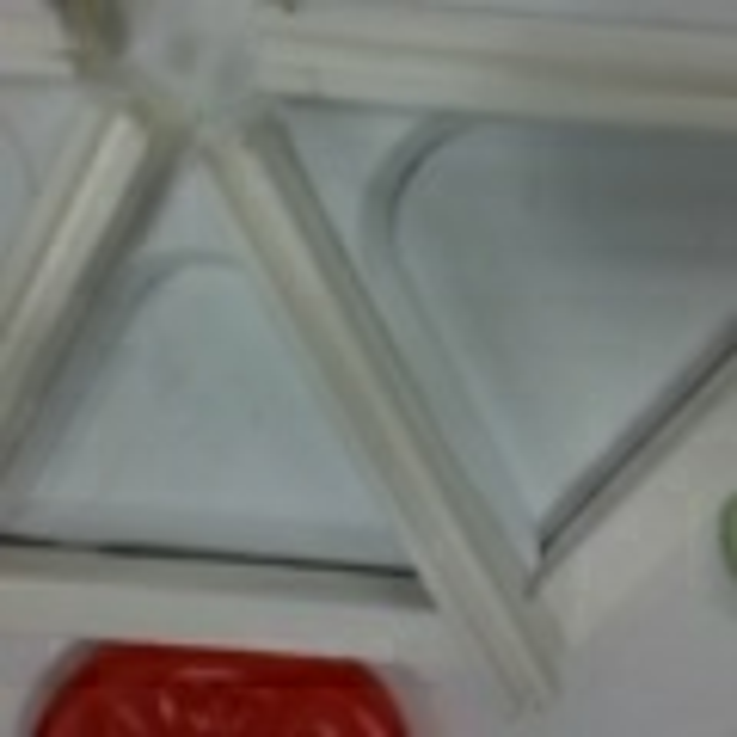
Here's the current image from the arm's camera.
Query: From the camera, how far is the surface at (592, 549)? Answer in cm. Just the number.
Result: 13.0
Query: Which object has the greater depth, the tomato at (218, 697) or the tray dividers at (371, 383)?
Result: tomato
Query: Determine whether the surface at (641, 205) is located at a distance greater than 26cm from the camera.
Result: Nope.
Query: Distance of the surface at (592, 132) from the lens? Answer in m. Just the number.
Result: 0.110
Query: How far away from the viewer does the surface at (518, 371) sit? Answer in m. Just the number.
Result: 0.125
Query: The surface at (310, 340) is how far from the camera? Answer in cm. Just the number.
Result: 10.7
